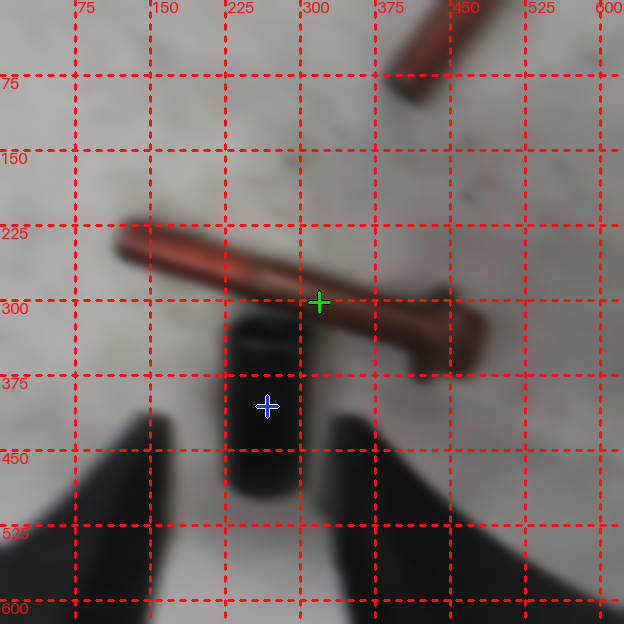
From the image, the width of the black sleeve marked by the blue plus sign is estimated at 17 mm.
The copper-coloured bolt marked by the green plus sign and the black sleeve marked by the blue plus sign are 23 mm apart.
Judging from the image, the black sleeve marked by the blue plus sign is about 38 mm long.
